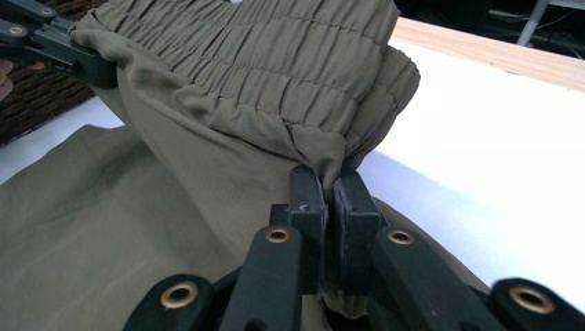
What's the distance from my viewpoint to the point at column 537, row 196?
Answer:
Around 20.2 cm.
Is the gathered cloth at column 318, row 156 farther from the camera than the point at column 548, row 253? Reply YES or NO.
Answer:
NO.
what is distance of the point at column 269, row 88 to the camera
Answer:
Around 11.4 cm.
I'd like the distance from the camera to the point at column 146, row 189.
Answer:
Around 24.3 cm.
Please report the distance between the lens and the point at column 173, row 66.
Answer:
Around 16.0 cm.
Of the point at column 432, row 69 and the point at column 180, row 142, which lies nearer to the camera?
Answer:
The point at column 180, row 142.
